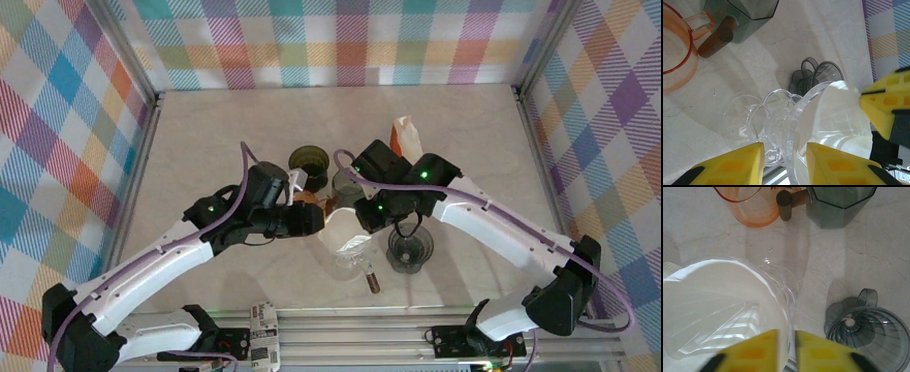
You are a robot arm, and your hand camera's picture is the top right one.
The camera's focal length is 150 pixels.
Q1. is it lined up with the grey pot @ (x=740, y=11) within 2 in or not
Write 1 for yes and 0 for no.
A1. 0

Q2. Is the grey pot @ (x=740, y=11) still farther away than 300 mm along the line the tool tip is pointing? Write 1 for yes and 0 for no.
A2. 0

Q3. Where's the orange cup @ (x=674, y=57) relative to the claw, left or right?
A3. Confirmed: left.

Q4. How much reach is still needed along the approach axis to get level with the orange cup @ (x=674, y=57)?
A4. It's 14.9 cm.

